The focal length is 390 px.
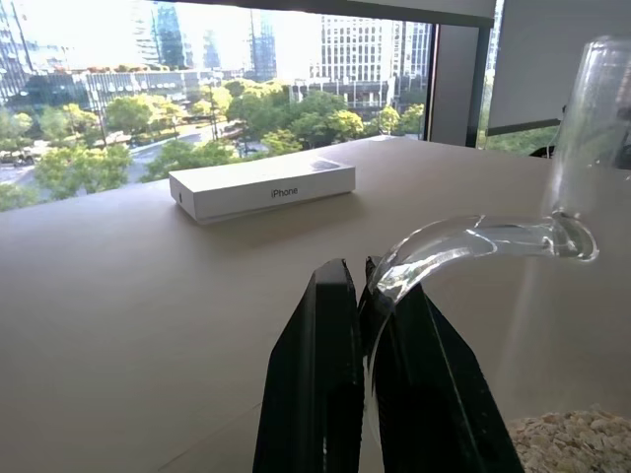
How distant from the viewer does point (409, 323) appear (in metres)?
0.070

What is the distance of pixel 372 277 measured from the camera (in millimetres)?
85

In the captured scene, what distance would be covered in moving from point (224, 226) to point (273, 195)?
5.8 cm

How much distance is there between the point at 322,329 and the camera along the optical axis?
6.7cm

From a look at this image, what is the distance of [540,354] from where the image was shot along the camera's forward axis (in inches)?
5.90

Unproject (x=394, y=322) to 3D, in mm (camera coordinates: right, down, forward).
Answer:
(13, 15, 71)

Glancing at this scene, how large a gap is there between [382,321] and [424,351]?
1.0 centimetres

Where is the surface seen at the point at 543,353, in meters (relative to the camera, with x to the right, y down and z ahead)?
(0.084, 0.044, 0.150)

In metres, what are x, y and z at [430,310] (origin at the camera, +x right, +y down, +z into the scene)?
(0.020, 0.014, 0.074)

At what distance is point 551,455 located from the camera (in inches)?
4.86

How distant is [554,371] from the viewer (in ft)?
0.469

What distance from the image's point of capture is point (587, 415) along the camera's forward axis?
0.433 ft

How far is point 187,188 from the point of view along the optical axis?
1.115ft

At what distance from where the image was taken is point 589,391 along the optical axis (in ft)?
0.449
